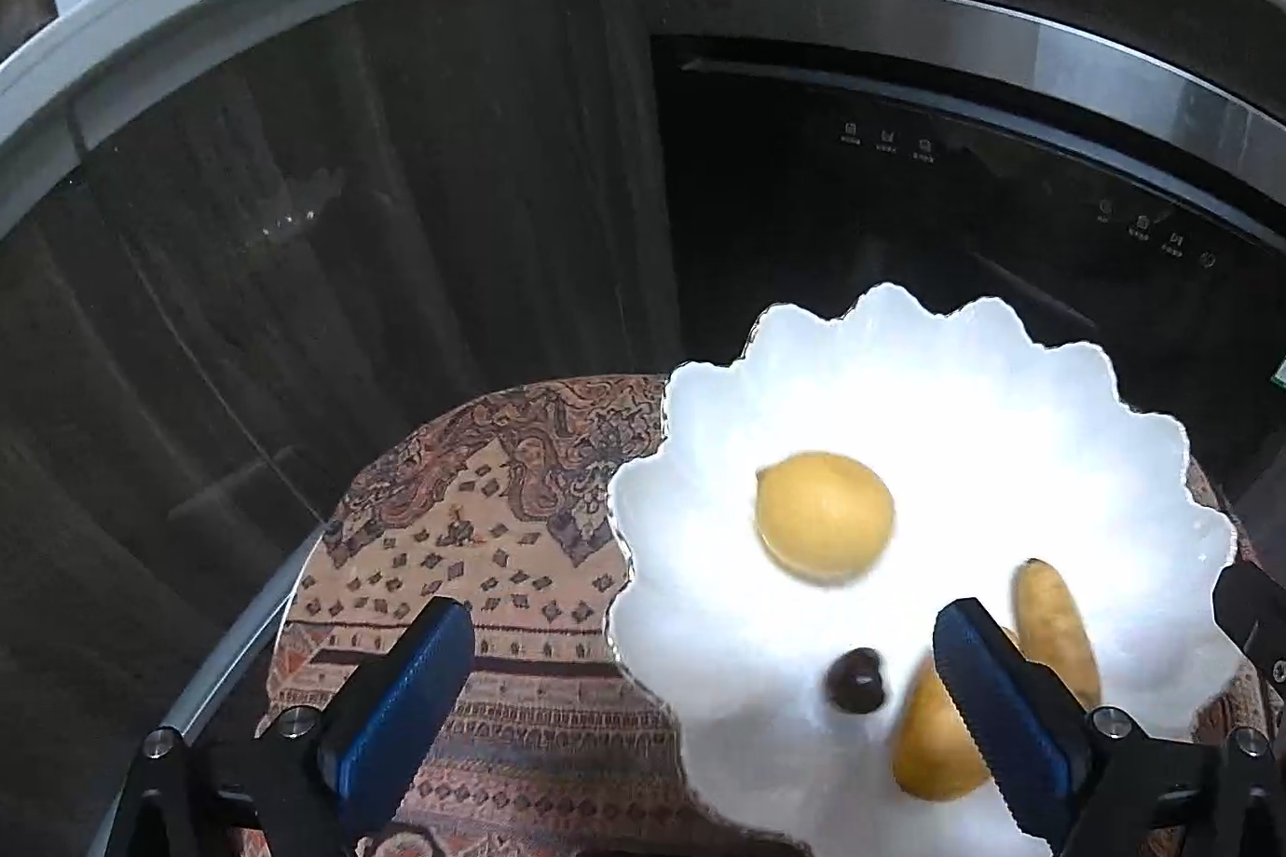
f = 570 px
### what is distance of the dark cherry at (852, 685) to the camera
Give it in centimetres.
about 20.6 centimetres

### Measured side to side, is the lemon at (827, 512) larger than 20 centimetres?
nope

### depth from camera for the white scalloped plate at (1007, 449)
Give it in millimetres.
about 280 millimetres

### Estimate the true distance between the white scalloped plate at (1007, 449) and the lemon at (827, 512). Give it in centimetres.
about 12.6 centimetres

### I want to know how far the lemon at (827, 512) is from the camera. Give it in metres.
about 0.233 metres

